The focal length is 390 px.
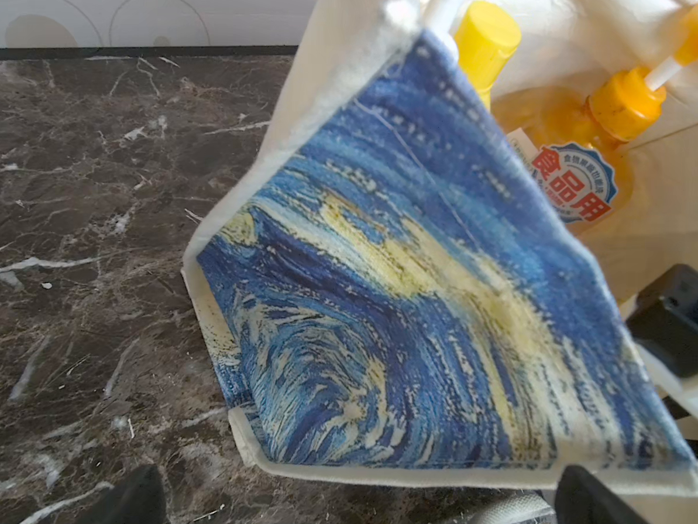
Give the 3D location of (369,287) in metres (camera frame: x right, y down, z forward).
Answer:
(0.008, 0.009, 0.150)

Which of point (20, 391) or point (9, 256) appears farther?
point (9, 256)

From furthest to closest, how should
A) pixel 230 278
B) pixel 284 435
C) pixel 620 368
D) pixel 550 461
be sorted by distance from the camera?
pixel 284 435
pixel 230 278
pixel 550 461
pixel 620 368

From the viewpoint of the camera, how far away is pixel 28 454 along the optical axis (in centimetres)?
25.2

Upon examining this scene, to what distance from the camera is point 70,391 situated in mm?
272

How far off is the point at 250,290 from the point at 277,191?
0.080 meters

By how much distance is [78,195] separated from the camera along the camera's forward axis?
33.2cm

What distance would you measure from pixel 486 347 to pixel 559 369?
0.85 inches

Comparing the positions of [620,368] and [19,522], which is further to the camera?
[19,522]

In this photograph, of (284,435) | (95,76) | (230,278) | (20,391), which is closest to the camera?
(230,278)

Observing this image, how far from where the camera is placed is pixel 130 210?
34.0 cm

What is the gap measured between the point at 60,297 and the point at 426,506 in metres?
0.315

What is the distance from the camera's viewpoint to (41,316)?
11.28 inches

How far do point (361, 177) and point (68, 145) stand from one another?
0.346 m

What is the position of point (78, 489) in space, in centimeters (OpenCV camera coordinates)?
(-17.0, 13.4, 25.1)

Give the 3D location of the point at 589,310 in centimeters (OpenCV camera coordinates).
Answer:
(6.1, 1.2, 9.8)

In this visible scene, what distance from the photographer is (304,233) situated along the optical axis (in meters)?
0.155

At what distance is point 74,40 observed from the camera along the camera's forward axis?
1.367ft

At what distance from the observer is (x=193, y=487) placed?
269mm

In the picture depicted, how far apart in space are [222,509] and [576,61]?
355 mm

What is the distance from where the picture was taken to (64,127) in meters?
0.355

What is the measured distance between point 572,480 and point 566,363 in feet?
0.101
